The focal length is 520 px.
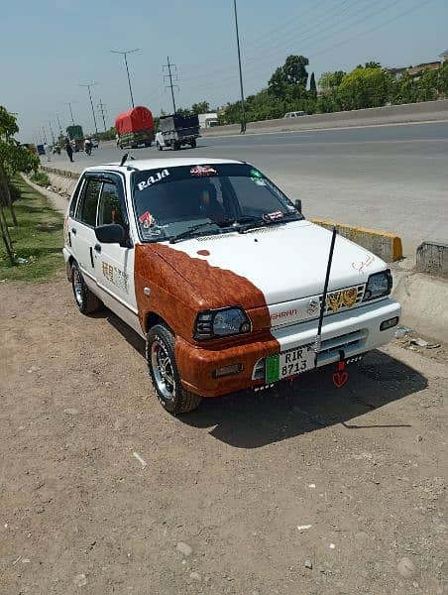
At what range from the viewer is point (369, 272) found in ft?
12.3

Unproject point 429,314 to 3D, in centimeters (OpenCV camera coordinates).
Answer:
(201, 17, 507)

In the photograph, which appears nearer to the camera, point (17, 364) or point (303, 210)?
point (17, 364)

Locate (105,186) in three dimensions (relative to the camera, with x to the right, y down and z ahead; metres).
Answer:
(-1.15, -1.07, 5.04)

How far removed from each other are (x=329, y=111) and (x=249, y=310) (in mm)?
46650

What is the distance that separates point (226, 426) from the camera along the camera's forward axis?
375 centimetres

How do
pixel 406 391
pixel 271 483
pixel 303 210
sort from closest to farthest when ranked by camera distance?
pixel 271 483, pixel 406 391, pixel 303 210

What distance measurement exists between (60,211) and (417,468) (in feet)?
52.0

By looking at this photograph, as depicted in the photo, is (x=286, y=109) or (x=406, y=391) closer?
(x=406, y=391)

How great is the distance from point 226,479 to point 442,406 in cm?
171

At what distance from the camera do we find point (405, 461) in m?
3.22

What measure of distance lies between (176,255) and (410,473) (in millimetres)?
2109

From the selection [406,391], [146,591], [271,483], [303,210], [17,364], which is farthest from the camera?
[303,210]

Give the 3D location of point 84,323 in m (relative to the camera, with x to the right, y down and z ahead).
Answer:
(-1.66, 0.31, 6.17)

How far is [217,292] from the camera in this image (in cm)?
332

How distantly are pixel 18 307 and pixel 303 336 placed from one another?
4869 millimetres

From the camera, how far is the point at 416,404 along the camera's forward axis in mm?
3834

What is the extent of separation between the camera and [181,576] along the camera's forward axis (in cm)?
254

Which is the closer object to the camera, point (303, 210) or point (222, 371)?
point (222, 371)

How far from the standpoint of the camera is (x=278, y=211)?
4.71 m

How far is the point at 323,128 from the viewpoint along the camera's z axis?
35.7 metres

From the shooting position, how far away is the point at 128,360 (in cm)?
505

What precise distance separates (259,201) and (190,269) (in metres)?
1.50
